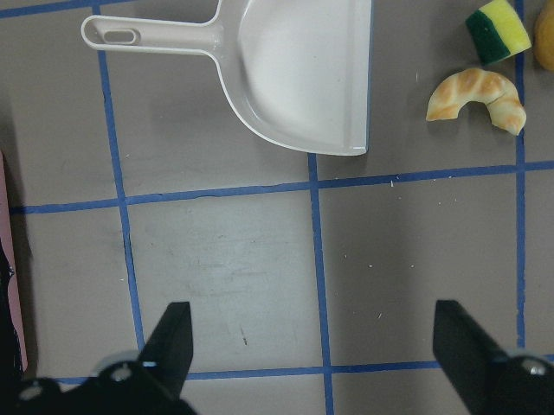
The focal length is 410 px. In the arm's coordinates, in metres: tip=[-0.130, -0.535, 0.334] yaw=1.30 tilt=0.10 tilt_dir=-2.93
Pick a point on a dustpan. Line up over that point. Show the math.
Dustpan: at (298, 68)
Going straight down, the gripper lands at: (312, 205)
Offset right in the image ~ -0.016 m
Offset up in the image ~ 0.159 m
Image right, in the arm's axes = (cos(yaw), sin(yaw)) = (cos(1.30), sin(1.30)) = (0.267, 0.964)
Image up, in the arm's axes = (-sin(yaw), cos(yaw)) = (-0.964, 0.267)
Move = offset right * image right + offset up * image up = -0.016 * (0.267, 0.964) + 0.159 * (-0.964, 0.267) = (-0.158, 0.027) m
New position = tip + move = (-0.130, -0.535) + (-0.158, 0.027) = (-0.288, -0.508) m
Distance to move = sqrt((-0.158)**2 + 0.027**2) = 0.160 m
Already lined up (within 0.02 m)? 0.160 >= 0.02, so no
